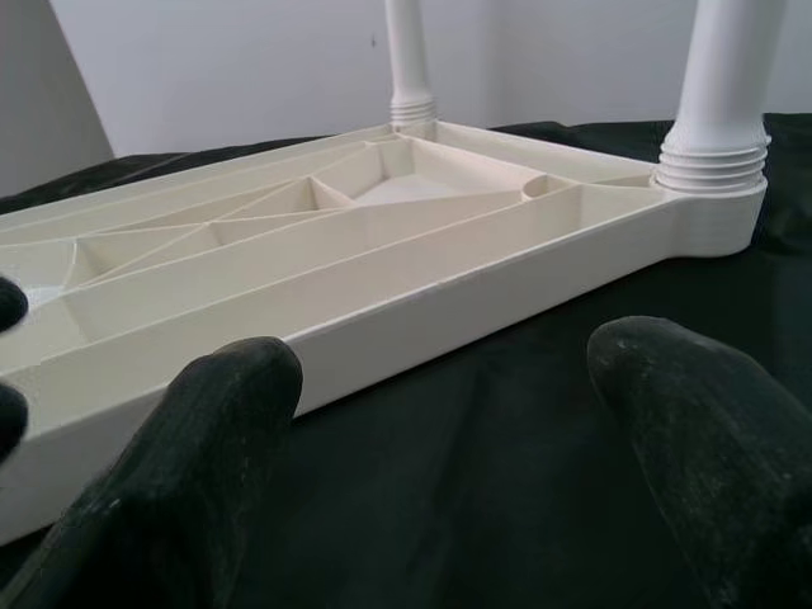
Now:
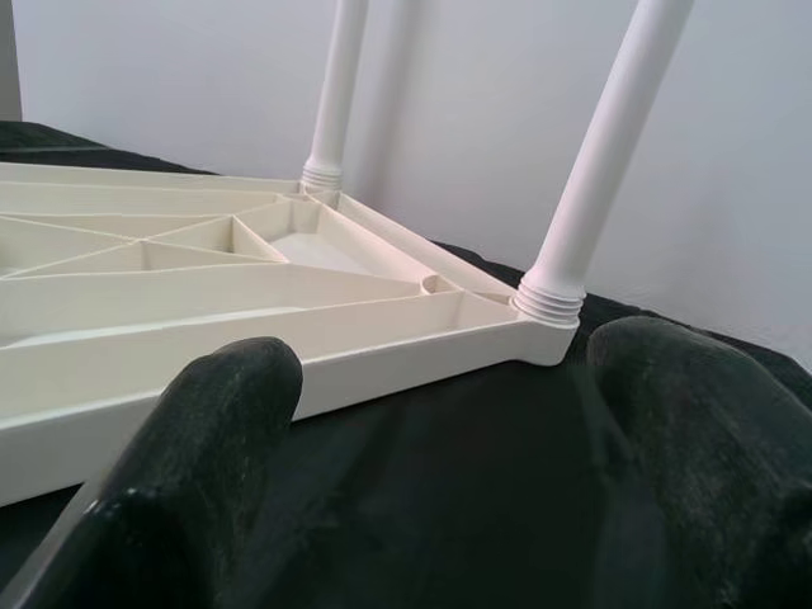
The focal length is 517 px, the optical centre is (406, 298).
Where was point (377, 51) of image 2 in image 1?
out of view
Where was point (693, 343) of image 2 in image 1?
on the gripper
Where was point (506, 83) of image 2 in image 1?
out of view
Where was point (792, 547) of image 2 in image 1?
on the gripper
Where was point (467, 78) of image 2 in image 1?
out of view
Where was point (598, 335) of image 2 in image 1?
on the gripper
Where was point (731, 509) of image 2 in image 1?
on the gripper
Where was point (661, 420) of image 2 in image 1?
on the gripper
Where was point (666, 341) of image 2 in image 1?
on the gripper
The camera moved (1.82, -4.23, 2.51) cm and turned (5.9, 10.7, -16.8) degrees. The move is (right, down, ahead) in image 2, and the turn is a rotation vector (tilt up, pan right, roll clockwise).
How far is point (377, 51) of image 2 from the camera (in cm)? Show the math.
Match in image 1: out of view, so can't triangulate
Depth by eye ≈ 53.3 cm
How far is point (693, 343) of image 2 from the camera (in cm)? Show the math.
Match in image 1: it moves with the camera, so can't triangulate
Depth by eye ≈ 7.8 cm
